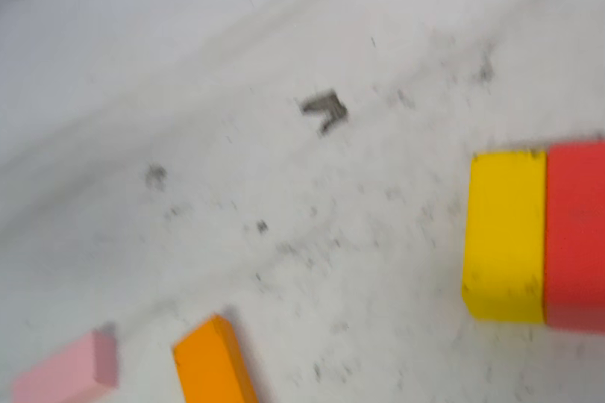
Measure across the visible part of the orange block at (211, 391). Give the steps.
Real size ≈ 3.2 cm
Edges: (186, 400), (249, 378)
Size in the image = sqrt((249 - 186)^2 + (400 - 378)^2) = 67 px
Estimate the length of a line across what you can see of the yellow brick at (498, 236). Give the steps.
Real size ≈ 2.7 cm
Edges: (465, 236), (544, 237)
Size in the image = sqrt((544 - 465)^2 + (237 - 236)^2) = 79 px
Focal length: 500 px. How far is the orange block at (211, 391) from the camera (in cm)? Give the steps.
Depth = focal length * real size / size in the image = 500 * 3.2 / 67 = 23.9 cm
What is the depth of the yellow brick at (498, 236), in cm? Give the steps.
Depth = focal length * real size / size in the image = 500 * 2.7 / 79 = 17.1 cm
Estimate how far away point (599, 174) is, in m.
0.180
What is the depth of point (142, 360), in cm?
27.2
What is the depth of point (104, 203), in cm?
33.8
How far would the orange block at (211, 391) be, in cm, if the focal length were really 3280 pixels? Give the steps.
Depth = focal length * real size / size in the image = 3280 * 3.2 / 67 = 156.7 cm
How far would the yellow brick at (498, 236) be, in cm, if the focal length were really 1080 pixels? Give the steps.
Depth = focal length * real size / size in the image = 1080 * 2.7 / 79 = 36.9 cm
